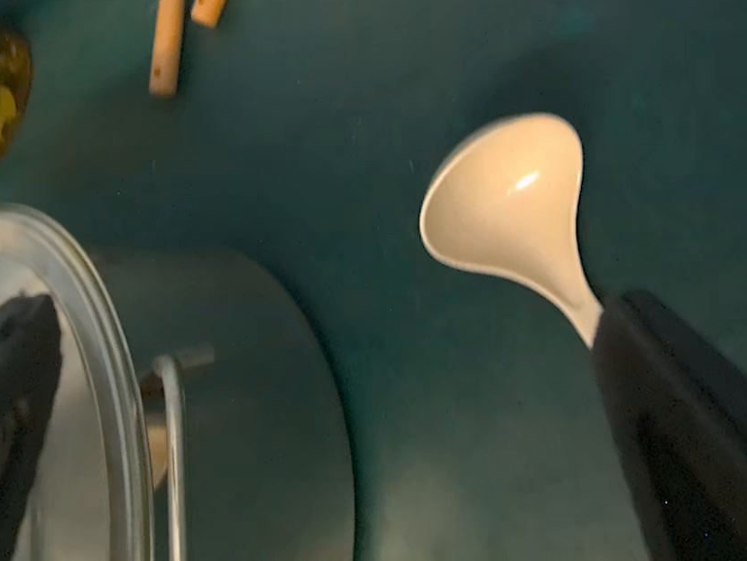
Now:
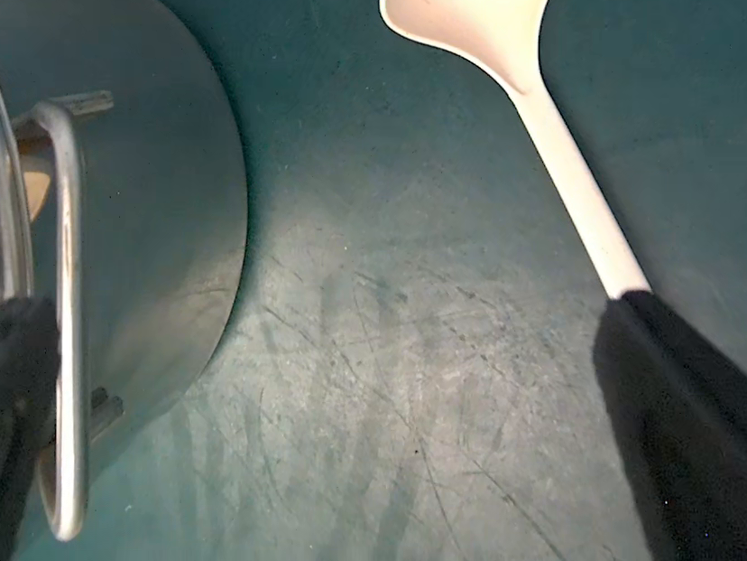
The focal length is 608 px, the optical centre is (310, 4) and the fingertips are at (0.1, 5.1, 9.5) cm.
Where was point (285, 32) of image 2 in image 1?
[364, 280]
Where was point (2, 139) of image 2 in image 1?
[130, 391]
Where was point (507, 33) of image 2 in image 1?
[549, 251]
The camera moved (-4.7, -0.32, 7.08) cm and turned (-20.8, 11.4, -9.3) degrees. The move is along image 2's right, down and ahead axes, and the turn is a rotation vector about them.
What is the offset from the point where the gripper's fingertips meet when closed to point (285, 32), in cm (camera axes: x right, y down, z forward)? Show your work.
Match in image 1: (364, 280)
Lens distortion: small
Without the rotation = (364, 280) rotated by (20.8, -11.4, 9.3) degrees = (218, 39)
Shift in x = 218 - 285 = -67 px
Pixels from centre = 218 - 310 = -92 px
Depth = (focal length * move right - pixels from centre * move ahead) / shift = (608 * (-4.7) - (-92) * 7.08) / (-67) = (-2857.6 - (-651.36)) / (-67) = -2206.24 / (-67) = 32.9 cm
Right of the camera = (x - centre x) * depth / focal length = (285 - 310) * 32.9 / 608 = -1.4 cm
Down from the camera = (y - centre y) * depth / focal length = (32 - 4) * 32.9 / 608 = 1.5 cm
From the fingertips = (right, down, depth) - fingertips = (-1.4, 1.5, 32.9) - (0.1, 5.1, 9.5) = (-1.5, -3.6, 23.4) cm
Is that point where the fingertips would close? no
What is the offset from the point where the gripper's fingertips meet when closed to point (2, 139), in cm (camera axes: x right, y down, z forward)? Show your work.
Match in image 1: (130, 391)
Lens distortion: small, but non-square pixels can throw off triangulation
Estimated depth ~ 18.0 cm
Right of the camera ~ -9.1 cm
Down from the camera ~ 3.8 cm
From the fingertips = (right, down, depth) - fingertips = (-9.1, 3.8, 18.0) - (0.1, 5.1, 9.5) = (-9.2, -1.3, 8.5) cm
Is that point where the fingertips would close? no
